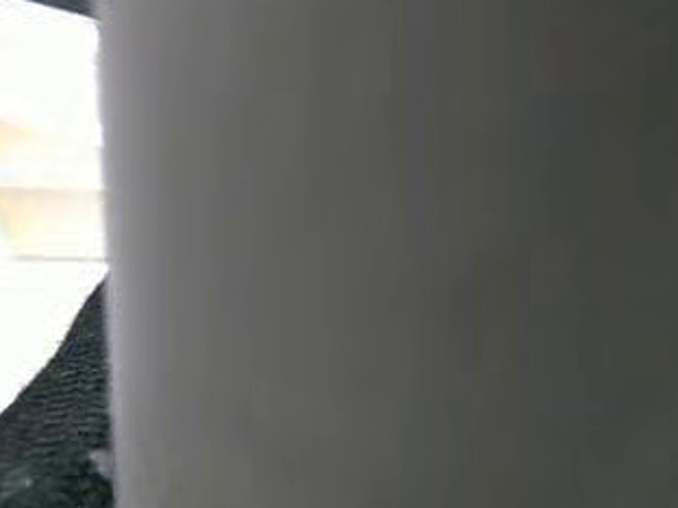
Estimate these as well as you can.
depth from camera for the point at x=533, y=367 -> approximately 0.053 metres
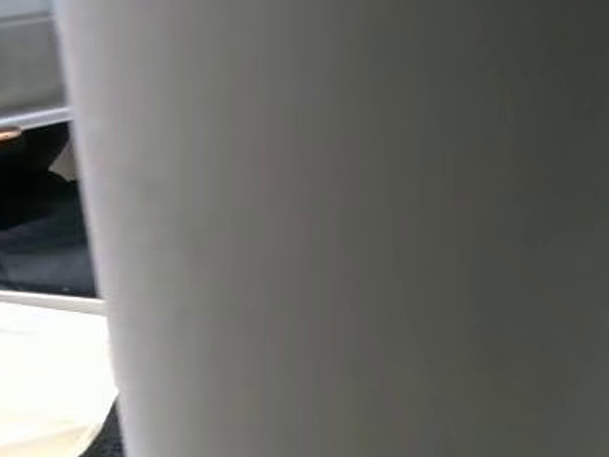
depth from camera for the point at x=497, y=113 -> approximately 0.048 metres
